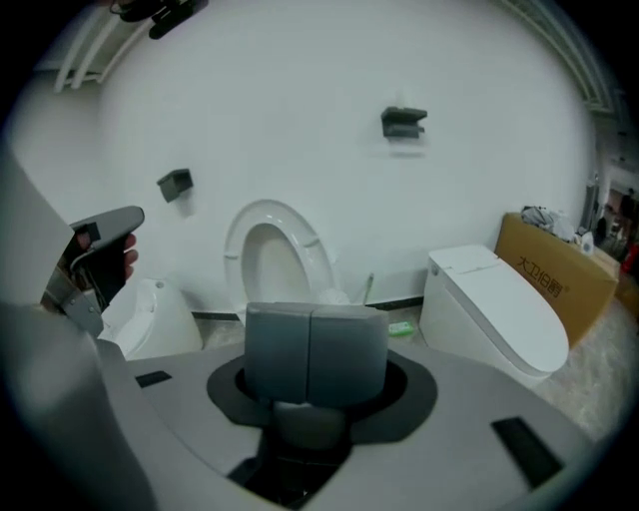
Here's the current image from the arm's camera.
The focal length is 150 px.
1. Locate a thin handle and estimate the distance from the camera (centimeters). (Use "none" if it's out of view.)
(368,286), 88.0 cm
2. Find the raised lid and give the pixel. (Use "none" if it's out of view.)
(269,255)
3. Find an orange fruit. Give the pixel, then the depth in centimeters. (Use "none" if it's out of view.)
none
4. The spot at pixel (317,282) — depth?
Roughly 41.3 cm.
